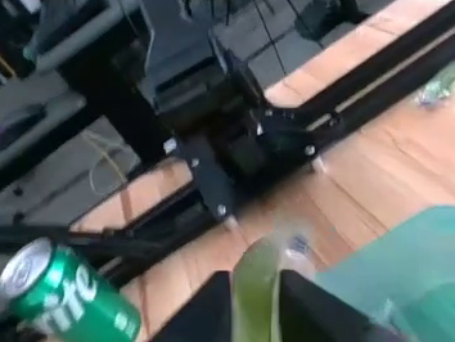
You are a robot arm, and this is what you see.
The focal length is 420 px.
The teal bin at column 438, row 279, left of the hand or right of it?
Right for the teal bin at column 438, row 279.
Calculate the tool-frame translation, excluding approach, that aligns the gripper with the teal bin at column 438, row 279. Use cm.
Move the gripper 13.6 centimeters right and 8.2 centimeters down.
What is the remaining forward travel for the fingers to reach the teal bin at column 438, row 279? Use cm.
I'd say 15.0 centimeters.
